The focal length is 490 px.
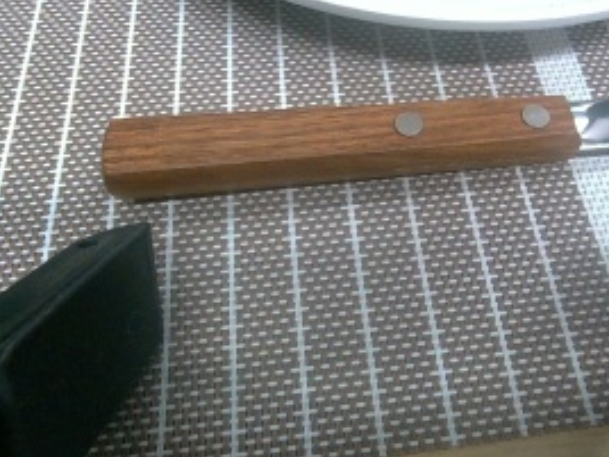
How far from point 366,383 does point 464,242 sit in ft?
0.114

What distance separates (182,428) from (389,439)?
0.119ft

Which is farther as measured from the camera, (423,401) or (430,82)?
(430,82)

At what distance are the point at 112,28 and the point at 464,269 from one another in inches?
4.22

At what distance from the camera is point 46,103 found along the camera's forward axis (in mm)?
123

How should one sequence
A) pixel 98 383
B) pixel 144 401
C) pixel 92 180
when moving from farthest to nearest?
pixel 92 180, pixel 144 401, pixel 98 383

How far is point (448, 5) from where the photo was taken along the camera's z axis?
109mm

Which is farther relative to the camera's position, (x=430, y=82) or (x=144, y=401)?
(x=430, y=82)

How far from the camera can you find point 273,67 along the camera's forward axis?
0.401 ft

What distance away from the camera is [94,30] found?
5.19 inches

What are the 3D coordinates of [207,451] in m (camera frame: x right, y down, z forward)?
(-0.016, 0.038, 0.086)

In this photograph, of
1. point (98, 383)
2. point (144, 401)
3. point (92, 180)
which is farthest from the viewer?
point (92, 180)

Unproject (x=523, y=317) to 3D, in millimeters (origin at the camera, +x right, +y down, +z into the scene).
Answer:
(42, 17, 91)

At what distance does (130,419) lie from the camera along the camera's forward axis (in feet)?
0.295

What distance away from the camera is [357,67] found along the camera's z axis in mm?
120

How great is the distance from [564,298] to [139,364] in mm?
79

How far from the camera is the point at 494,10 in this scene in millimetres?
107

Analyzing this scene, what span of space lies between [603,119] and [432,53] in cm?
4.3

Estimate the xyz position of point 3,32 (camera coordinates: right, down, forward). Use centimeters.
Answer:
(-7.7, -5.0, 13.4)

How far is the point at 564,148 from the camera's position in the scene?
99 millimetres

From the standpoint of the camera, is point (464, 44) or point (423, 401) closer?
point (423, 401)

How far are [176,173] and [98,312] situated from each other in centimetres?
3.6

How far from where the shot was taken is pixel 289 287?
9.8 centimetres
